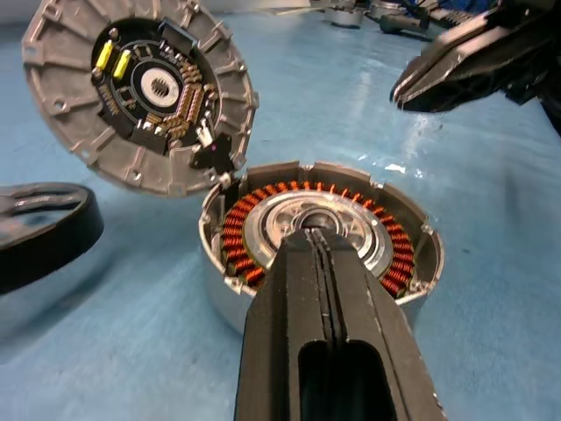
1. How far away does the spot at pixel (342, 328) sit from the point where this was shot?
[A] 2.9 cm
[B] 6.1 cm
[B] 6.1 cm
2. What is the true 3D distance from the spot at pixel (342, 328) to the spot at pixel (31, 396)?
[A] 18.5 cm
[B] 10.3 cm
[B] 10.3 cm
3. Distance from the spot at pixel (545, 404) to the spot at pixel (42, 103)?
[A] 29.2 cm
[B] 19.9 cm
[B] 19.9 cm
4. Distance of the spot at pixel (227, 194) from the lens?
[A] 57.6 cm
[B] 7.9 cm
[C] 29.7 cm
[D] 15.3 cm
[D] 15.3 cm
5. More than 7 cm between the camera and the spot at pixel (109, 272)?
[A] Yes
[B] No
[A] Yes
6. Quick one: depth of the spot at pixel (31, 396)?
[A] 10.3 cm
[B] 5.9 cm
[A] 10.3 cm
